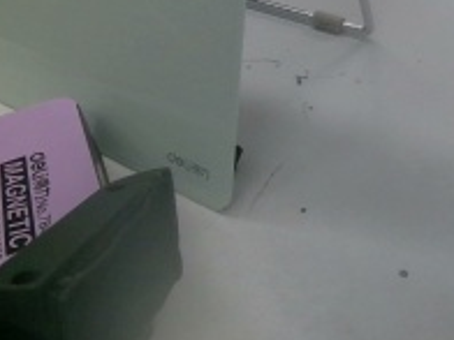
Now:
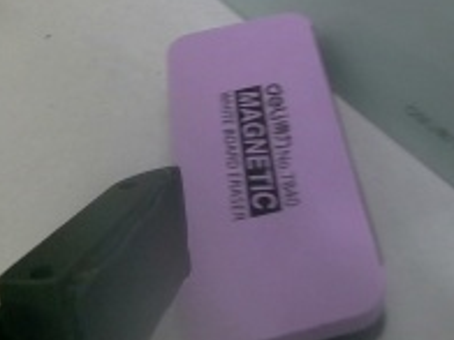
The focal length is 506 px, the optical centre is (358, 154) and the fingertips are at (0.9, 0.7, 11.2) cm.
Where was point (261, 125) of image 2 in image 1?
[23, 185]
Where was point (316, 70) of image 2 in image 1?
[79, 136]
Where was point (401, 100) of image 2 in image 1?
[163, 151]
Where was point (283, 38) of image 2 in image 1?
[49, 117]
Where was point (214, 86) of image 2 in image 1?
out of view
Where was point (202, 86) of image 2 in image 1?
out of view
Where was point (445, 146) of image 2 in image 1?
[201, 179]
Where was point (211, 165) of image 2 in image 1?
out of view
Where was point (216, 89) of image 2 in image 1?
out of view
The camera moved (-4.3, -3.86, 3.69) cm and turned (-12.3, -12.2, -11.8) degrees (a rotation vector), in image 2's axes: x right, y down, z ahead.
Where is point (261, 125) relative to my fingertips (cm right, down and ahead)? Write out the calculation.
Same point in image 1: (23, 185)
Lens distortion: small
Without the rotation = (23, 185) rotated by (12.3, 12.2, 11.8) degrees = (166, 25)
Disparity in y = 25 - 125 = -100 px
Pixels from centre = 25 - 154 = -129 px
Depth = (focal length × move down - pixels from centre × move ahead) / disparity = (506 × (-3.86) - (-129) × 3.69) / (-100) = (-1953.16 - (-476.01)) / (-100) = -1477.15 / (-100) = 14.8 cm
Right of the camera = (x - centre x) × depth / focal length = (261 - 358) × 14.8 / 506 = -2.8 cm
Down from the camera = (y - centre y) × depth / focal length = (125 - 154) × 14.8 / 506 = -0.8 cm
From the fingertips = (right, down, depth) - fingertips = (-2.8, -0.8, 14.8) - (0.9, 0.7, 11.2) = (-3.7, -1.5, 3.6) cm
Would the fingertips close on that exact spot? no
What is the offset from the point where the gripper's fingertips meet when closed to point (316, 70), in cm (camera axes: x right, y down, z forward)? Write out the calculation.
Same point in image 1: (79, 136)
Lens distortion: small
Without the rotation = (79, 136) rotated by (12.3, 12.2, 11.8) degrees = (218, -13)
Disparity in x = 218 - 316 = -98 px
Pixels from centre = 218 - 358 = -140 px
Depth = (focal length × move right - pixels from centre × move ahead) / disparity = (506 × (-4.3) - (-140) × 3.69) / (-98) = (-2175.8 - (-516.6)) / (-98) = -1659.2 / (-98) = 16.9 cm
Right of the camera = (x - centre x) × depth / focal length = (316 - 358) × 16.9 / 506 = -1.4 cm
Down from the camera = (y - centre y) × depth / focal length = (70 - 154) × 16.9 / 506 = -2.8 cm
From the fingertips = (right, down, depth) - fingertips = (-1.4, -2.8, 16.9) - (0.9, 0.7, 11.2) = (-2.3, -3.5, 5.7) cm
Would the fingertips close on that exact spot? no
